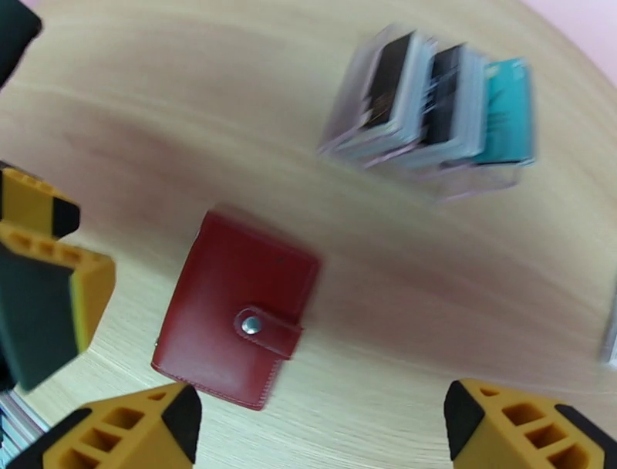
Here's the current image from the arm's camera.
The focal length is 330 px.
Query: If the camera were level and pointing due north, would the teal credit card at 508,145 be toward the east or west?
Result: east
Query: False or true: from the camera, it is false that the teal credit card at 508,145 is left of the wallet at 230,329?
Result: true
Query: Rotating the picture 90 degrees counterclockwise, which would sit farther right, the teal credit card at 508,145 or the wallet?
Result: the wallet
